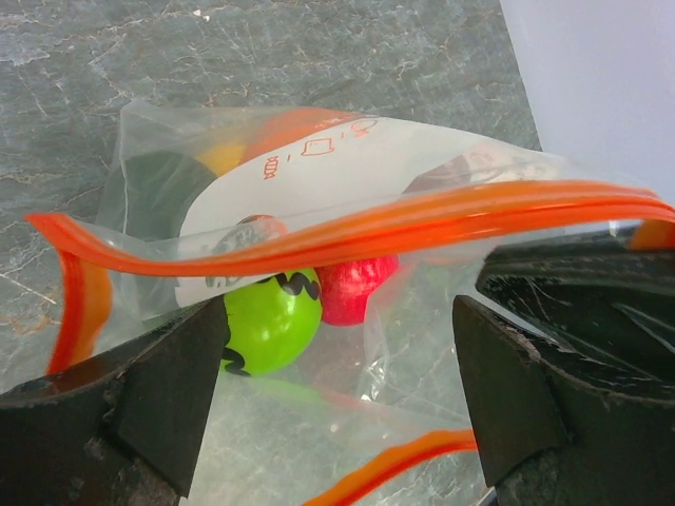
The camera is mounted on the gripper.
Q: Tell me the depth offset from pixel (x=485, y=490) to pixel (x=652, y=144).
A: I'd say 10.4 cm.
Q: Find which of pixel (x=348, y=408) and pixel (x=169, y=103) lies farther from the camera.
A: It's pixel (x=348, y=408).
Q: Is pixel (x=219, y=115) nearer to the camera than pixel (x=633, y=480), or the other way round?
A: Going with pixel (x=633, y=480).
